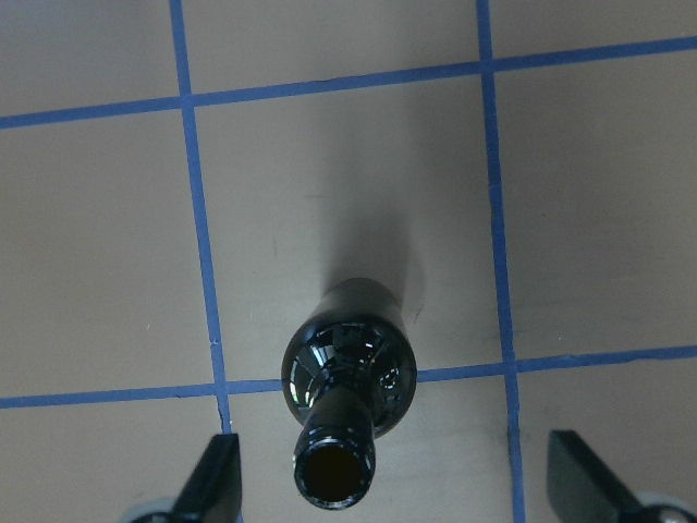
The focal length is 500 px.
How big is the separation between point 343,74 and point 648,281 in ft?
0.959

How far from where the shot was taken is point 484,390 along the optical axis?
41.5 centimetres

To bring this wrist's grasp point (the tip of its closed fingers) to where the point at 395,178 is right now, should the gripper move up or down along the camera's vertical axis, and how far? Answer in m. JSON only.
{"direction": "up", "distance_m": 0.124}

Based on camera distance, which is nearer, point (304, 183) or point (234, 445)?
point (234, 445)

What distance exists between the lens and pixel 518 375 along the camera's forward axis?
16.24 inches

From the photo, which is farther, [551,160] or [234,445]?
[551,160]

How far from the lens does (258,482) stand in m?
0.434

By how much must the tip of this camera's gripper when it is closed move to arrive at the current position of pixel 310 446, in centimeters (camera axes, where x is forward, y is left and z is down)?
(0.8, 2.6, 0.3)

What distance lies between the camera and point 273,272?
41.5cm

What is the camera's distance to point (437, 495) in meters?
0.426

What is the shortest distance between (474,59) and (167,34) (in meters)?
0.244

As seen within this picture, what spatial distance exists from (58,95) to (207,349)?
9.49 inches

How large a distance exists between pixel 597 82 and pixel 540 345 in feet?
0.692

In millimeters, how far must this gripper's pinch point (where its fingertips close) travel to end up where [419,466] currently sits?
292

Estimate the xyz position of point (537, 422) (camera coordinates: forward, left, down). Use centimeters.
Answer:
(41.5, -15.2, 13.3)

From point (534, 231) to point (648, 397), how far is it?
16.6 cm

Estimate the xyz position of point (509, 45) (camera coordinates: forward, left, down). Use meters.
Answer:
(0.388, -0.120, -0.166)

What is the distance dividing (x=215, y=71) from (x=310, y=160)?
0.104 m

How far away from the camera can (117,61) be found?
40.5 centimetres

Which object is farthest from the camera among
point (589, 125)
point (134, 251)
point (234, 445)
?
point (134, 251)

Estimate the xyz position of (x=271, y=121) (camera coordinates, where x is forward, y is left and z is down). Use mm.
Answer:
(403, 65, -111)

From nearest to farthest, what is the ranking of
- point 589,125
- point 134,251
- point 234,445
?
point 234,445
point 589,125
point 134,251

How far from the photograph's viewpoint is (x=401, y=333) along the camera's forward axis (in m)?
0.269

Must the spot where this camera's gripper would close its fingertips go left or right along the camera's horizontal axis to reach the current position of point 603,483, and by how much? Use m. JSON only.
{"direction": "right", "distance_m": 0.046}

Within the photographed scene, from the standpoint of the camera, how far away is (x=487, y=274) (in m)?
0.406

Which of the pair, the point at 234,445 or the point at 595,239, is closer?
the point at 234,445

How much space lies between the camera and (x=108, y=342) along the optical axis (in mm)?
428
